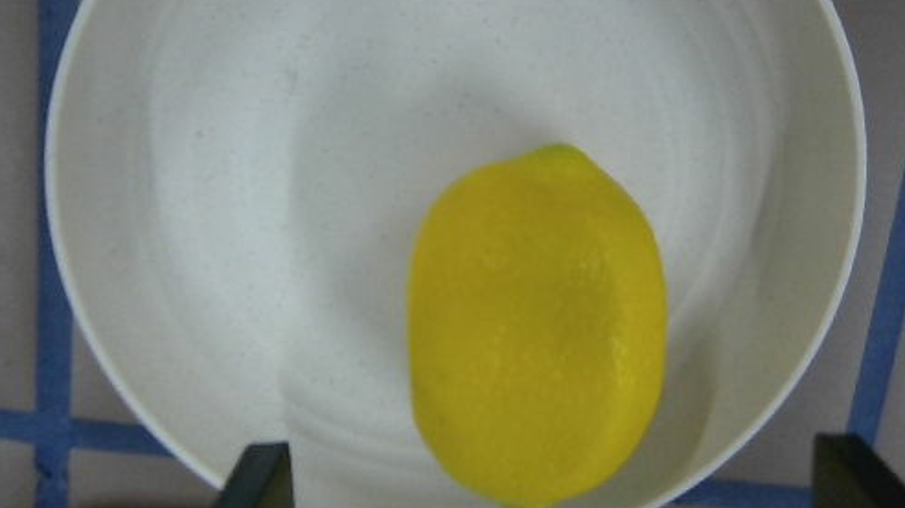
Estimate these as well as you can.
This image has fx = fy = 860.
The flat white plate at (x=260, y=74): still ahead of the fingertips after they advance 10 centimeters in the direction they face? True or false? false
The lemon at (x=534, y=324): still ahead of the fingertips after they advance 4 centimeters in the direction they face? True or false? false
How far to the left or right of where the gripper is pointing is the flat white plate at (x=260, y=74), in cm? left 7 centimeters
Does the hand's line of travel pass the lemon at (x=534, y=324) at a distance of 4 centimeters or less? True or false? true
